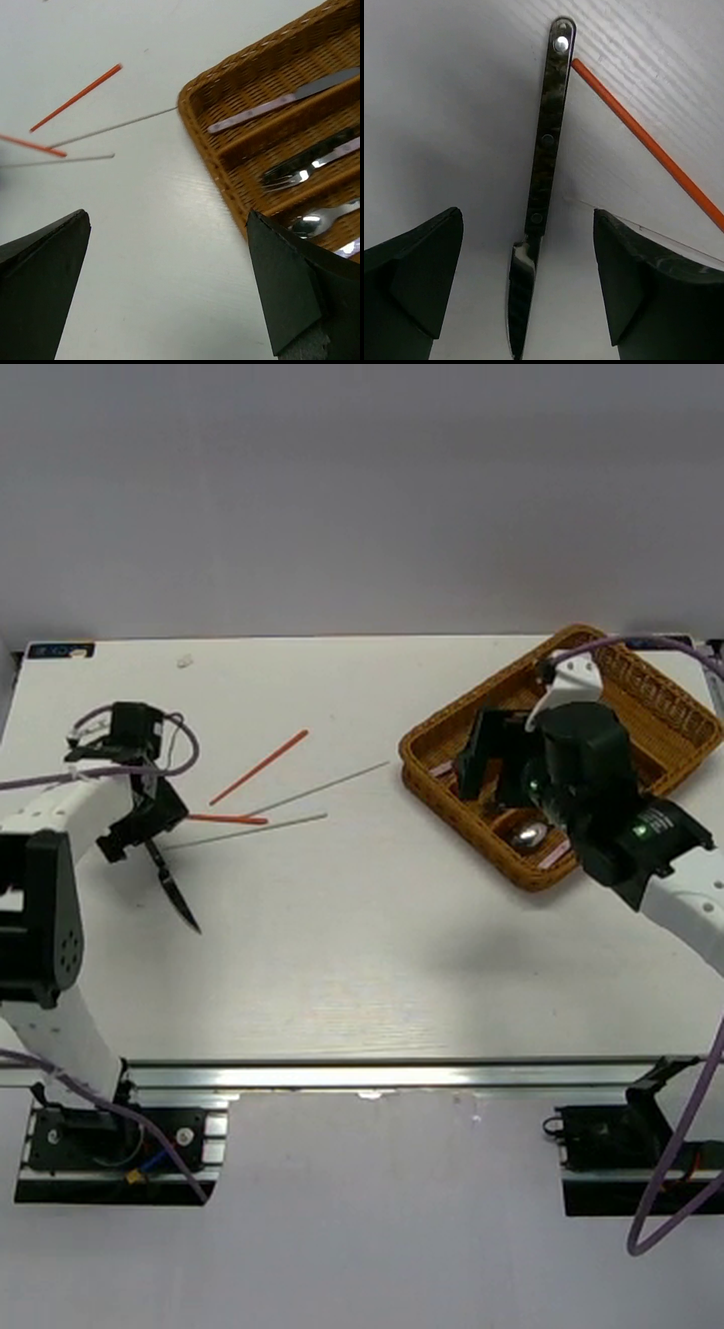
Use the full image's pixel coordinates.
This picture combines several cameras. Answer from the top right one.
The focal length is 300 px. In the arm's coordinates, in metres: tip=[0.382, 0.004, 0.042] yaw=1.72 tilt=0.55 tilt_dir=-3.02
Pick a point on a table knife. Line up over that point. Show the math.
Table knife: at (545, 147)
Where the gripper would land: (527, 196)
Offset right in the picture ≈ 0.010 m
Offset up in the picture ≈ 0.029 m
Picture right, in the arm's axes = (cos(yaw), sin(yaw)) = (cos(1.72), sin(1.72)) = (-0.149, 0.989)
Picture up, in the arm's axes = (-sin(yaw), cos(yaw)) = (-0.989, -0.149)
Move = offset right × picture right + offset up × picture up = 0.010 × (-0.149, 0.989) + 0.029 × (-0.989, -0.149) = (-0.030, 0.006) m
Target = tip + move = (0.382, 0.004) + (-0.030, 0.006) = (0.352, 0.010) m
Distance to move = √((-0.030)² + 0.006²) = 0.031 m
Lined up already (within 0.02 m)? 0.031 ≥ 0.02, so no
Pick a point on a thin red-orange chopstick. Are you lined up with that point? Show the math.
Thin red-orange chopstick: at (662, 156)
Where the gripper would land: (527, 196)
Offset right in the picture ≈ 0.075 m
Offset up in the picture ≈ 0.023 m
Picture right, in the arm's axes = (cos(yaw), sin(yaw)) = (cos(1.72), sin(1.72)) = (-0.149, 0.989)
Picture up, in the arm's axes = (-sin(yaw), cos(yaw)) = (-0.989, -0.149)
Move = offset right × picture right + offset up × picture up = 0.075 × (-0.149, 0.989) + 0.023 × (-0.989, -0.149) = (-0.034, 0.071) m
Target = tip + move = (0.382, 0.004) + (-0.034, 0.071) = (0.348, 0.075) m
Distance to move = √((-0.034)² + 0.071²) = 0.079 m
Lined up (within 0.02 m)? 0.079 ≥ 0.02, so no
